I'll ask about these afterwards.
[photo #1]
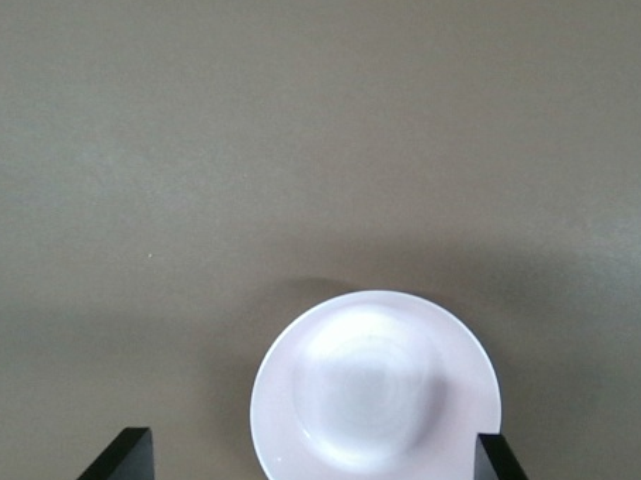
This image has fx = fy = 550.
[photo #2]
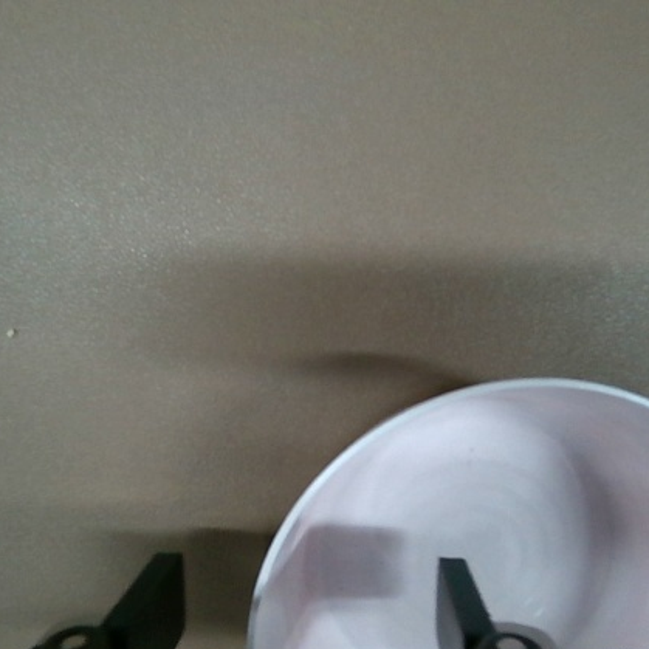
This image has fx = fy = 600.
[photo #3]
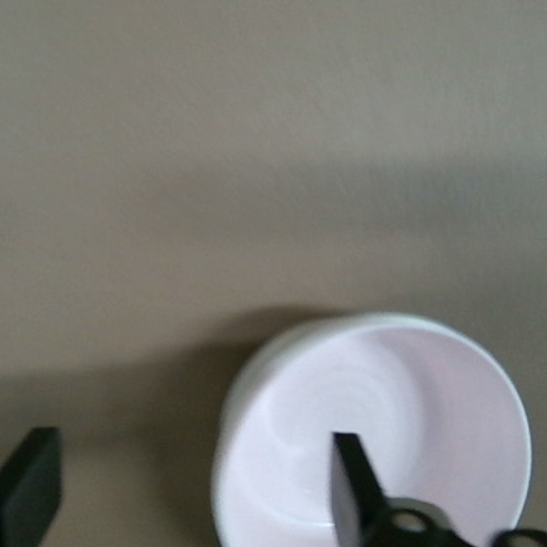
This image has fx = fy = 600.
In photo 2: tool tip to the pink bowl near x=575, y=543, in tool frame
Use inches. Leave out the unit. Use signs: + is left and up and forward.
-3.0, +0.6, +0.3
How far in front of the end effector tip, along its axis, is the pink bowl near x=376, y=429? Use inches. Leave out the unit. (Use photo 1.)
5.2
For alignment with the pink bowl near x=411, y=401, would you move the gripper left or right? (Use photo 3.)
right
